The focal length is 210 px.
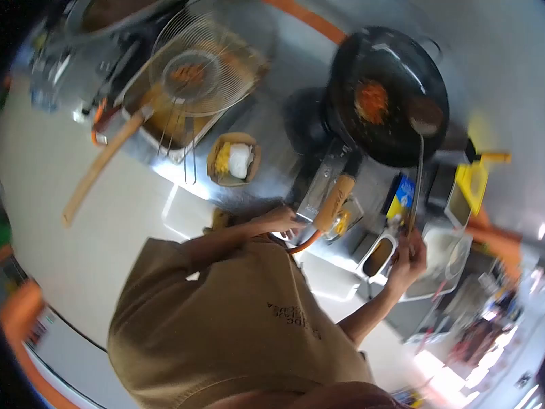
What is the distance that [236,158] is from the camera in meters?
0.51

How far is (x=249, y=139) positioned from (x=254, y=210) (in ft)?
0.75

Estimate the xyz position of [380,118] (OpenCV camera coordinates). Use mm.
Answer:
(301, -250, 504)

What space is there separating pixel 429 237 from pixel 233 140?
3.012 feet

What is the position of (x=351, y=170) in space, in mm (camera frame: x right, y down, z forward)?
(170, -74, 428)

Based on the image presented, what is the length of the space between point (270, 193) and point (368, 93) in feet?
1.36

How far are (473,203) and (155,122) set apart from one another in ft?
4.13

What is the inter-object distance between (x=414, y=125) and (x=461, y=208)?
2.487ft

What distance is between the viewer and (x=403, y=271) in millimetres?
337

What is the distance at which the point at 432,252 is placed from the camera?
0.81 m

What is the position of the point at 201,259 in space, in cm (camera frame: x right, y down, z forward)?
(-15.4, 11.5, 41.8)

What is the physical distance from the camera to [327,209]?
41.3 cm

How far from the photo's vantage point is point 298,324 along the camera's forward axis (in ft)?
0.74

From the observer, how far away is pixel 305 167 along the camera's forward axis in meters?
0.66

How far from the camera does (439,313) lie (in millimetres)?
939

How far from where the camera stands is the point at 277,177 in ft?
2.06

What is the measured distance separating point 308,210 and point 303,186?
0.14 metres

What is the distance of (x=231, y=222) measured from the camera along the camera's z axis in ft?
2.23
